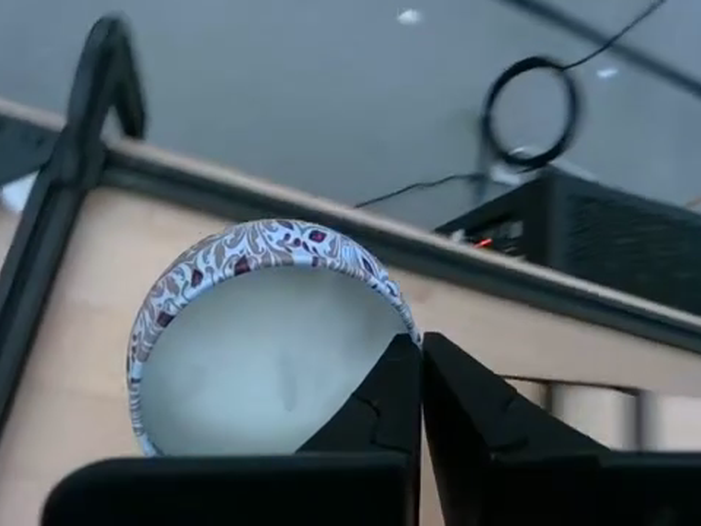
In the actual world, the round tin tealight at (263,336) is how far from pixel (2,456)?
roughly 8.7 inches
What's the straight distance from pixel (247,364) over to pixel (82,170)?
roughly 7.7 inches
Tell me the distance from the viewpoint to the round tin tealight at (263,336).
roughly 4.3 inches
